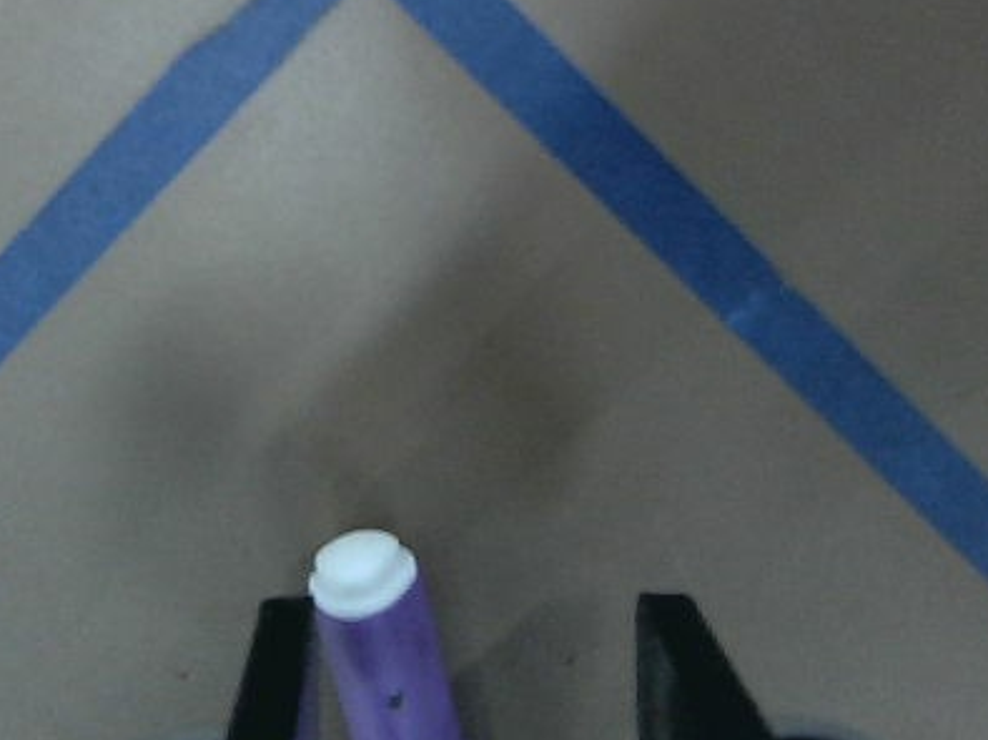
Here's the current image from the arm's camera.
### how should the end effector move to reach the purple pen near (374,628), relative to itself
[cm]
1.4 cm left, 0.7 cm up, 0.4 cm back

